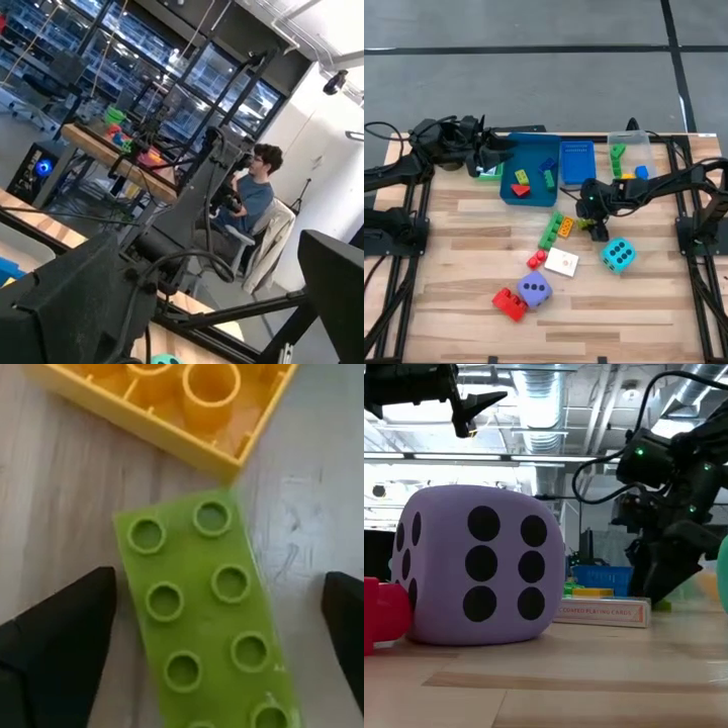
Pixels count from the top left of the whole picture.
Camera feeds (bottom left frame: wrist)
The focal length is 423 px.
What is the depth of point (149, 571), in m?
0.09
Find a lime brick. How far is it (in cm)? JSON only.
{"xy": [200, 609], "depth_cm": 8.5}
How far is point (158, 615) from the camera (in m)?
0.08
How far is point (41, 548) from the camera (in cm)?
10.0
